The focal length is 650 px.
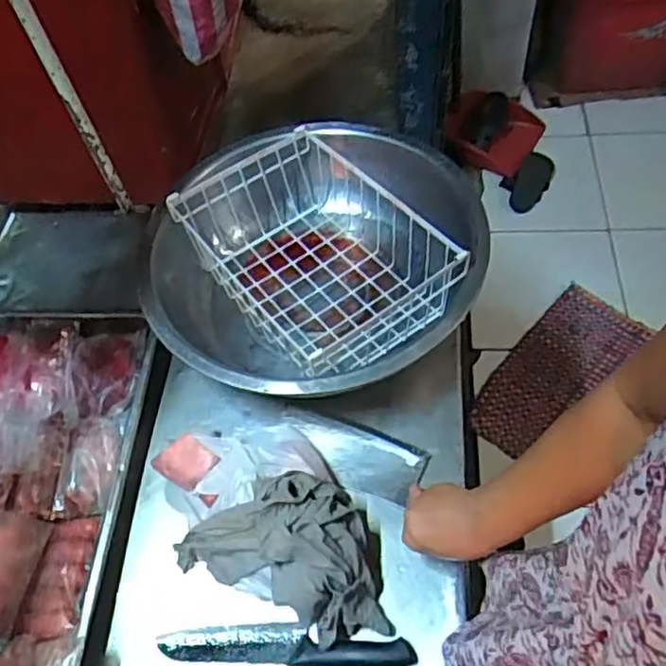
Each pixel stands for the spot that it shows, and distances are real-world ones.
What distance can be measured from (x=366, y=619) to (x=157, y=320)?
1.368ft

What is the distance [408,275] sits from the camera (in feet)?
3.03

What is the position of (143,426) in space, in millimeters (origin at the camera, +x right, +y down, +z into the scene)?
(-241, 119, 825)

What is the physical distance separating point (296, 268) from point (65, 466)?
41.0cm

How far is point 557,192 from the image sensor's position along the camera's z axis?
1842mm

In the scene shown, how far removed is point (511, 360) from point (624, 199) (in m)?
0.65

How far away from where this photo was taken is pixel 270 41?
2191 millimetres

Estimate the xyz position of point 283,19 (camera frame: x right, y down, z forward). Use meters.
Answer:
(-0.173, -1.095, 2.264)

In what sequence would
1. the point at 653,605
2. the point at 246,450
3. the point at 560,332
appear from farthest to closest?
the point at 560,332
the point at 246,450
the point at 653,605

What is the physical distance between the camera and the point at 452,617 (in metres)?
0.71

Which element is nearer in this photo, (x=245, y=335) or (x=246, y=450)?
(x=246, y=450)

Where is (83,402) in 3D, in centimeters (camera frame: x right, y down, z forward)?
(-33.2, 9.3, 86.4)

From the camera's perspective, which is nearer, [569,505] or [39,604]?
[569,505]

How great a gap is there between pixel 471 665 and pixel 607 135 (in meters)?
1.80

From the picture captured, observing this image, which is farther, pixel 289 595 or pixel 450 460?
pixel 450 460

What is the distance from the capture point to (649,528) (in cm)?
30.5

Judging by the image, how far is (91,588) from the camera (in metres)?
0.70

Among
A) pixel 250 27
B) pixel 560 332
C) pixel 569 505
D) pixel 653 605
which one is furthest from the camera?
pixel 250 27

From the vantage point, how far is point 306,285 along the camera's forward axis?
941 mm

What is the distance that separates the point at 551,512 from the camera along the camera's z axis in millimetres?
569

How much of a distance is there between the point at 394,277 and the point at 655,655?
661 millimetres

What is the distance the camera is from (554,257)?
1.75 metres

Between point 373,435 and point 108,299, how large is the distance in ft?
1.42
